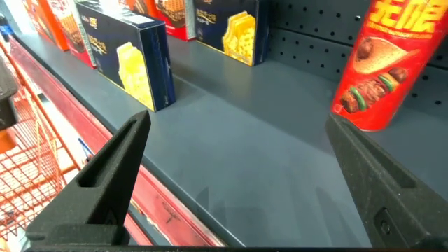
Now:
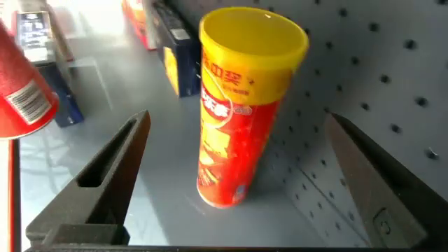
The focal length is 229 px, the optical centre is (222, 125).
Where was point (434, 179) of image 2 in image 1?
out of view
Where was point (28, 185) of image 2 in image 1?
hidden
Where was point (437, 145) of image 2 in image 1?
out of view
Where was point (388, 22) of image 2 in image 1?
out of view
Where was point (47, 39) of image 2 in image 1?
out of view
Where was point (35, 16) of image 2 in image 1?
out of view
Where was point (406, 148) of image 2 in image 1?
out of view
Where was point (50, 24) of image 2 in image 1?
out of view
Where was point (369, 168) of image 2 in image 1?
on the gripper
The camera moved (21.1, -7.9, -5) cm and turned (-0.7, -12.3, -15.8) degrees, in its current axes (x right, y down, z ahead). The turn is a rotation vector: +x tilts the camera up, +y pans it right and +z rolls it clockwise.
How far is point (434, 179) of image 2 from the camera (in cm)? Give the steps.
In image 1: out of view, so can't triangulate
Depth ~ 15.3 cm
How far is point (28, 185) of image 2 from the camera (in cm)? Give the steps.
In image 1: hidden, so can't triangulate
Depth ~ 28.5 cm
